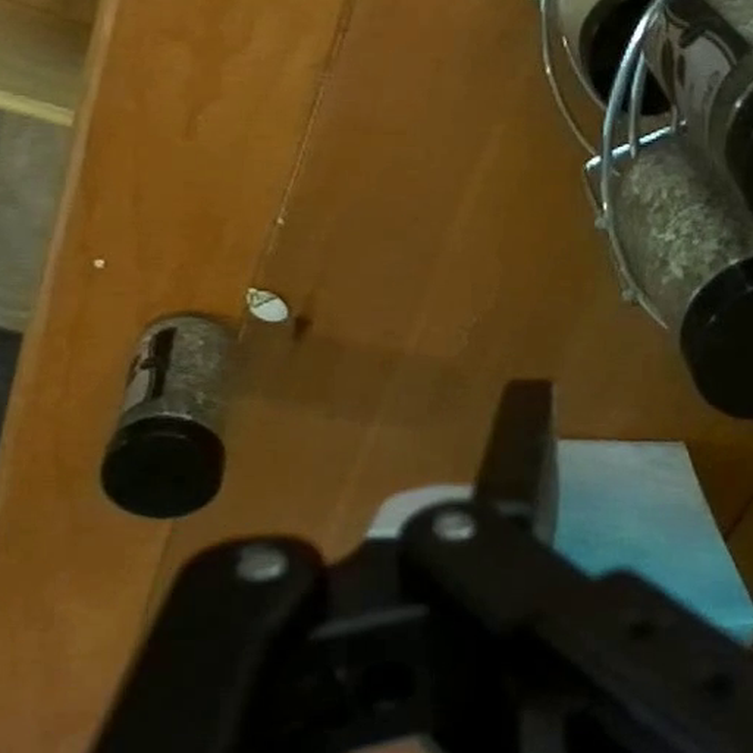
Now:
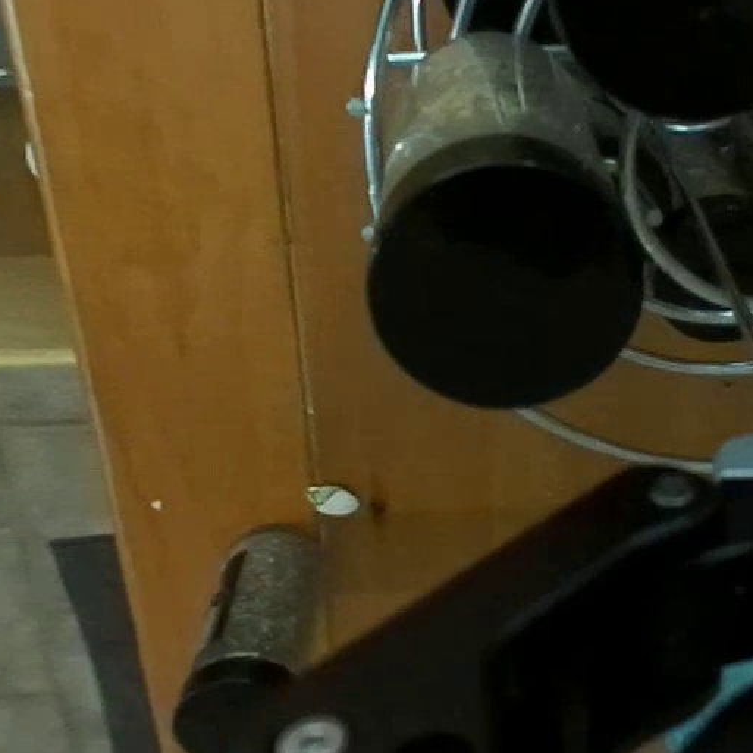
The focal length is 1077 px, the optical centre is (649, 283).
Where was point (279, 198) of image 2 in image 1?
[336, 29]
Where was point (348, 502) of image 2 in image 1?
[279, 311]
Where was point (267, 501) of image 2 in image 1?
[205, 289]
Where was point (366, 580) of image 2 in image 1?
[263, 385]
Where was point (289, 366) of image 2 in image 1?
[280, 176]
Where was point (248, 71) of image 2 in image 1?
out of view
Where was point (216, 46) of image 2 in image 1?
out of view
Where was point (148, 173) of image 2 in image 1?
out of view
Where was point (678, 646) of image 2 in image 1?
on the gripper
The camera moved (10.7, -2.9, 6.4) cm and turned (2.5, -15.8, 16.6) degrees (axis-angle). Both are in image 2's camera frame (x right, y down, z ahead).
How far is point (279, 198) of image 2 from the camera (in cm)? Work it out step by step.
In image 1: (336, 29)
Lens distortion: small
Without the rotation = (336, 29) rotated by (-2.5, 15.8, -16.6) degrees = (590, 141)
Parallax in x = 590 - 279 = 311 px
Pixels from centre = 590 - 649 = -59 px
Depth = (focal length * move right - pixels from centre * move ahead) / parallax = (1077 * 10.7 - (-59) * 6.4) / 311 = (11523.9 - (-377.6)) / 311 = 11901.5 / 311 = 38.3 cm
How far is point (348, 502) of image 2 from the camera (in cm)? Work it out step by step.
In image 1: (279, 311)
Lens distortion: small
Without the rotation = (279, 311) rotated by (-2.5, 15.8, -16.6) degrees = (613, 413)
Parallax in x = 613 - 348 = 265 px
Pixels from centre = 613 - 649 = -36 px
Depth = (focal length * move right - pixels from centre * move ahead) / parallax = (1077 * 10.7 - (-36) * 6.4) / 265 = (11523.9 - (-230.4)) / 265 = 11754.3 / 265 = 44.4 cm
